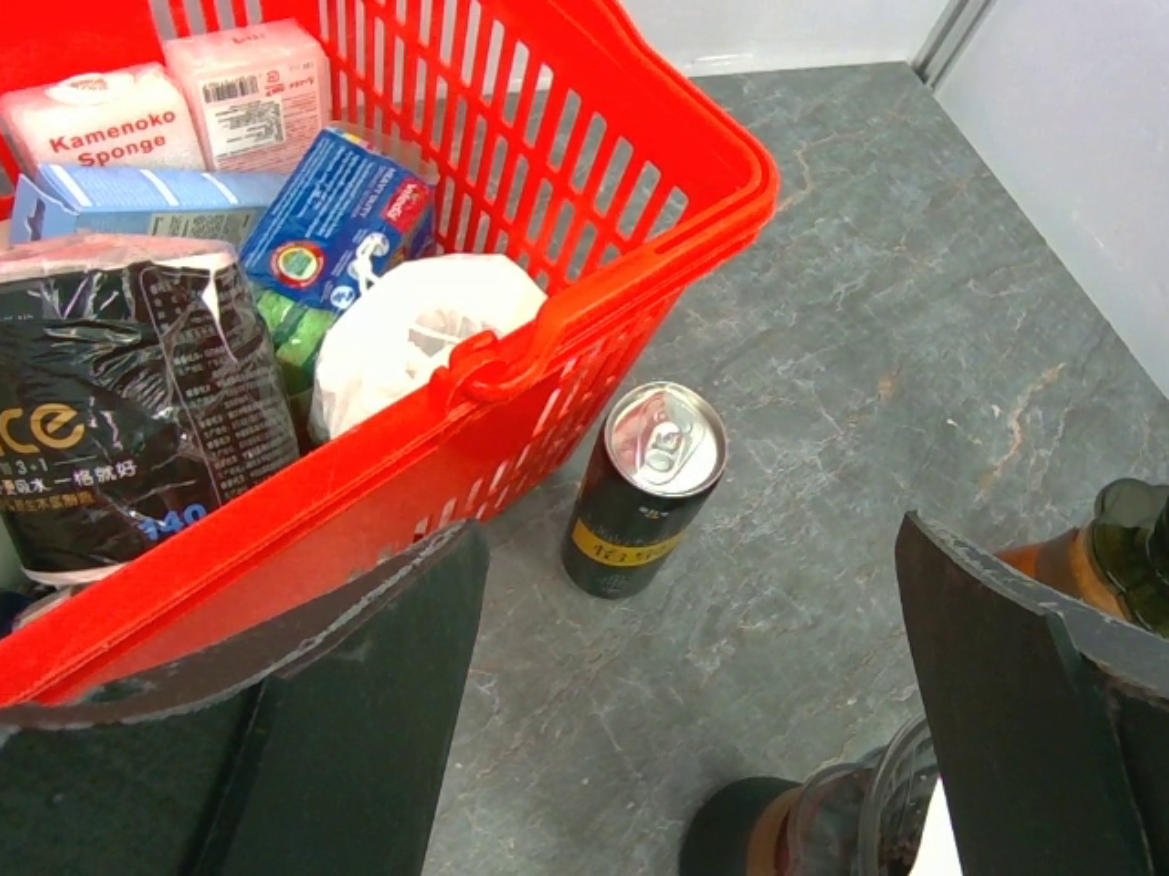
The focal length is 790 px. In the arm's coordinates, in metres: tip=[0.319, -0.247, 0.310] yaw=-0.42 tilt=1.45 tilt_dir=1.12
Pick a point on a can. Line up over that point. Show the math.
Can: at (658, 451)
Going straight down, the gripper lands at: (526, 782)
Error right in the picture ~ 0.026 m
Error up in the picture ~ 0.109 m
Picture right, in the arm's axes = (cos(yaw), sin(yaw)) = (cos(-0.42), sin(-0.42)) = (0.913, -0.408)
Picture up, in the arm's axes = (-sin(yaw), cos(yaw)) = (0.408, 0.913)
Move = error right * picture right + error up * picture up = 0.026 * (0.913, -0.408) + 0.109 * (0.408, 0.913) = (0.068, 0.089) m
Goal = tip + move = (0.319, -0.247) + (0.068, 0.089) = (0.387, -0.158) m
Length of the move = sqrt(0.068**2 + 0.089**2) = 0.112 m
Lined up to begin with (within 0.02 m)? 0.112 >= 0.02, so no
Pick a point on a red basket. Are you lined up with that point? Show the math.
Red basket: at (525, 86)
Going straight down, the gripper lands at: (526, 782)
Error right in the picture ~ -0.052 m
Error up in the picture ~ 0.248 m
Picture right, in the arm's axes = (cos(yaw), sin(yaw)) = (cos(-0.42), sin(-0.42)) = (0.913, -0.408)
Picture up, in the arm's axes = (-sin(yaw), cos(yaw)) = (0.408, 0.913)
Move = error right * picture right + error up * picture up = -0.052 * (0.913, -0.408) + 0.248 * (0.408, 0.913) = (0.054, 0.248) m
Goal = tip + move = (0.319, -0.247) + (0.054, 0.248) = (0.373, 0.001) m
Length of the move = sqrt(0.054**2 + 0.248**2) = 0.254 m
Lined up (within 0.02 m)? 0.254 >= 0.02, so no
